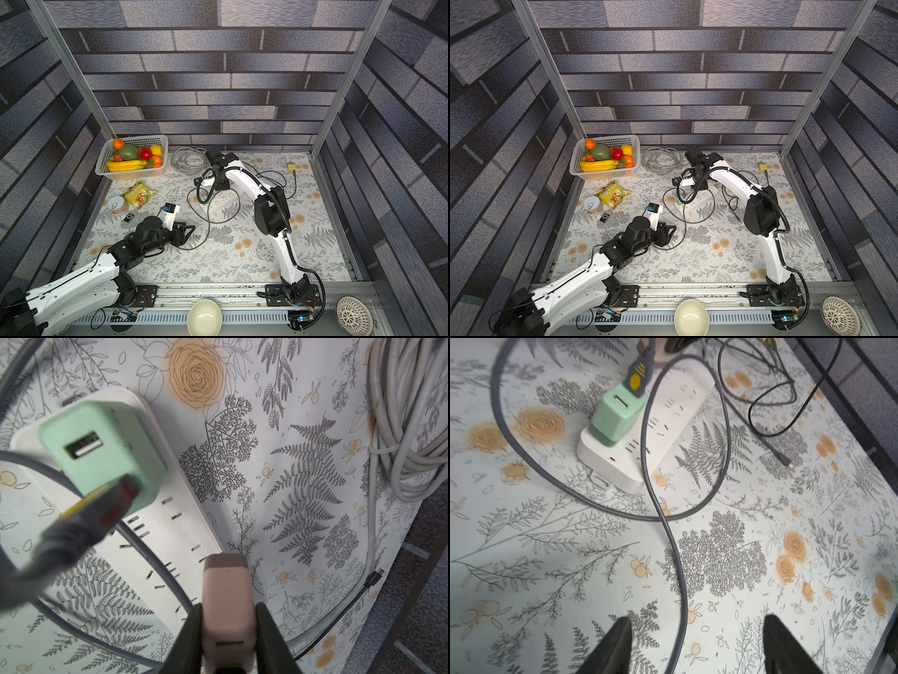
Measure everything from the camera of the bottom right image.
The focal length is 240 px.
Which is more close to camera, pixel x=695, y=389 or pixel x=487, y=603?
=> Between pixel x=695, y=389 and pixel x=487, y=603, the lens is nearest to pixel x=487, y=603.
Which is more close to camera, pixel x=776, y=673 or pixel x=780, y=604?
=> Between pixel x=776, y=673 and pixel x=780, y=604, the lens is nearest to pixel x=776, y=673.
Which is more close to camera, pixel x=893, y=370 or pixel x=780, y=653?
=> Between pixel x=893, y=370 and pixel x=780, y=653, the lens is nearest to pixel x=780, y=653.
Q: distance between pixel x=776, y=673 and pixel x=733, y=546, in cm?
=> Taking depth into account, pixel x=776, y=673 and pixel x=733, y=546 are 21.0 cm apart.
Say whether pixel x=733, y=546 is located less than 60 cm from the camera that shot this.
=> yes
